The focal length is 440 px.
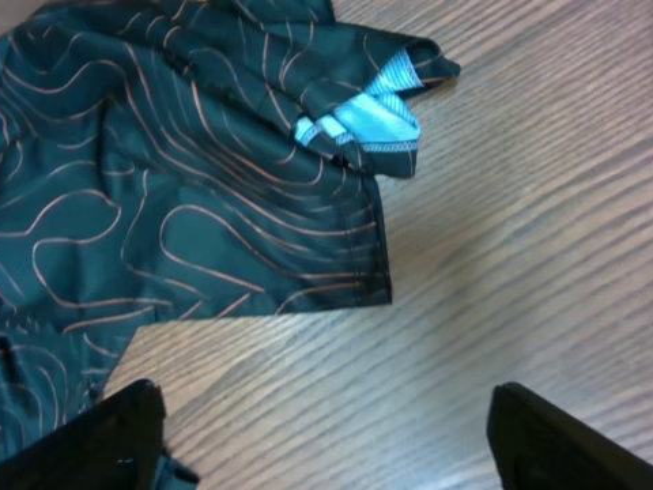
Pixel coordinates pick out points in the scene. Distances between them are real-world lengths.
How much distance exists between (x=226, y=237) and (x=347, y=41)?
134mm

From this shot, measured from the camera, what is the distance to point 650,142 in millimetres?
237

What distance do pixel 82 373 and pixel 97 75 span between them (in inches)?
7.71

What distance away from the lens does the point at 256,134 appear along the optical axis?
23.2 cm

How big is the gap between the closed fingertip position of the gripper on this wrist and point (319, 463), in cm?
21.6

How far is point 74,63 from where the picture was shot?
0.821 feet

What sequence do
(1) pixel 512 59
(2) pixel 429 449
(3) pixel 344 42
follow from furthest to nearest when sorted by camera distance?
(2) pixel 429 449
(1) pixel 512 59
(3) pixel 344 42

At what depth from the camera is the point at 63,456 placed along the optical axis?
0.200ft

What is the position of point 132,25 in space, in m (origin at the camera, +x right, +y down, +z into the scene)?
(-0.109, -0.123, 0.245)

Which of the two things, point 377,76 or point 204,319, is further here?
point 204,319

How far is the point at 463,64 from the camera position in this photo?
24.8 centimetres

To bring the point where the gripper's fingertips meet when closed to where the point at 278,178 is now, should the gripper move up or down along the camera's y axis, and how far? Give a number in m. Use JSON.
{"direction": "up", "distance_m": 0.071}

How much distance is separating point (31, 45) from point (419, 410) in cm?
31.9

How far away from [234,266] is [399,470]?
0.164m

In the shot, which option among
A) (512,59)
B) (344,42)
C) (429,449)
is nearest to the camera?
(344,42)

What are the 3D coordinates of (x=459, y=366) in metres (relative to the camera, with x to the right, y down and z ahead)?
(0.079, 0.073, 0.264)

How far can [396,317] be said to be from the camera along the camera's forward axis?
0.267 metres

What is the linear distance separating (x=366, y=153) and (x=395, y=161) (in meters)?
0.017

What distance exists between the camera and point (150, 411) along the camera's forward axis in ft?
0.291

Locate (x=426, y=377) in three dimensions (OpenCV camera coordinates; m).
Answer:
(0.061, 0.080, 0.268)

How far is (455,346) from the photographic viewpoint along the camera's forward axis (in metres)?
0.263

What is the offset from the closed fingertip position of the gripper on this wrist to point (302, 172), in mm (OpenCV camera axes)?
(-12, -74, 143)

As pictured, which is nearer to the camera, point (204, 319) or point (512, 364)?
point (512, 364)

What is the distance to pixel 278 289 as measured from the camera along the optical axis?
10.82 inches

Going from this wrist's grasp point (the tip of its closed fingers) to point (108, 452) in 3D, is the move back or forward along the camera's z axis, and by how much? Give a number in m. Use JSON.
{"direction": "back", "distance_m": 0.023}

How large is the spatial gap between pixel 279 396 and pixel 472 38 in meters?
0.244

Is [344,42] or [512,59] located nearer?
[344,42]
